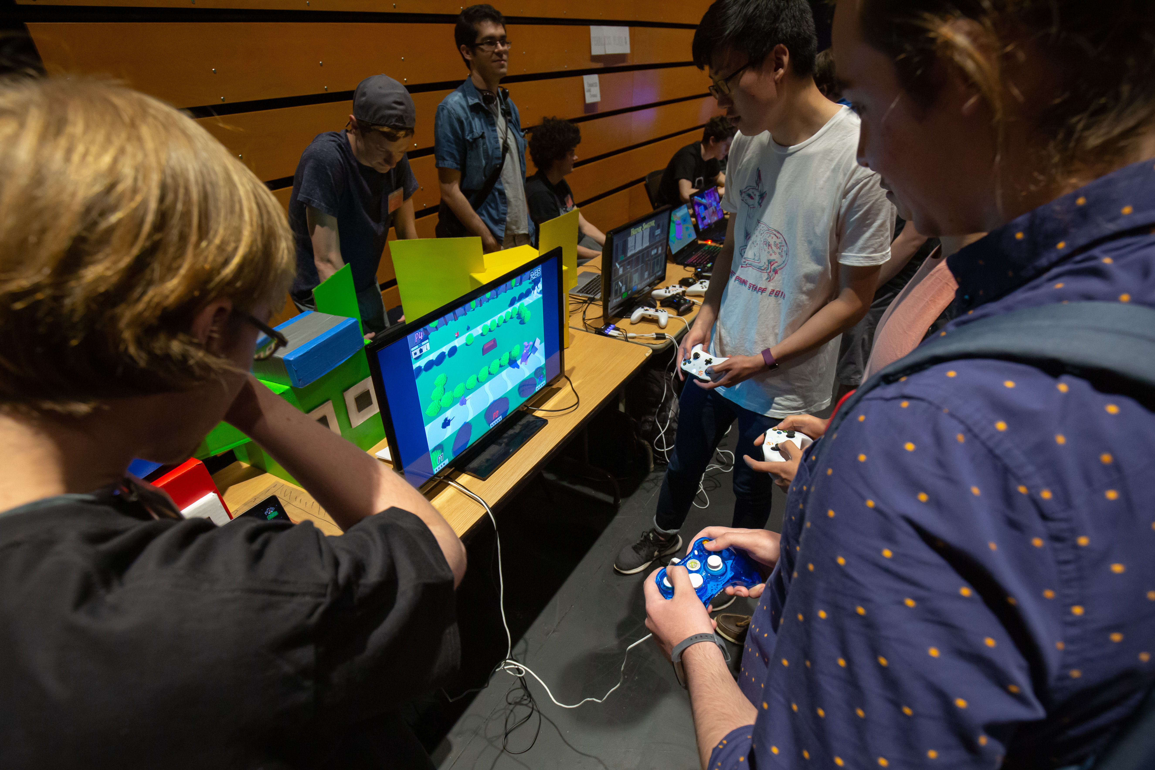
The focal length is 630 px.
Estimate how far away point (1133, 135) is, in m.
0.58
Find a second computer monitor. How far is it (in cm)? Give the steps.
Location: (633, 261)
Endpoints: (605, 320), (663, 207)
Apparent size = sqrt((663 - 605)**2 + (320 - 207)**2) = 127 px
Real size ~ 43.6 cm
Depth = focal length * real size / apparent size = 630 * 43.6 / 127 = 216.3 cm
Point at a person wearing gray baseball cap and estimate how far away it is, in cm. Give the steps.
Location: (356, 195)
Endpoints: (312, 308), (384, 75)
Apparent size = sqrt((384 - 312)**2 + (308 - 75)**2) = 244 px
Real size ~ 77.2 cm
Depth = focal length * real size / apparent size = 630 * 77.2 / 244 = 199.3 cm
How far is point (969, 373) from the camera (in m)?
0.58
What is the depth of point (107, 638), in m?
0.57
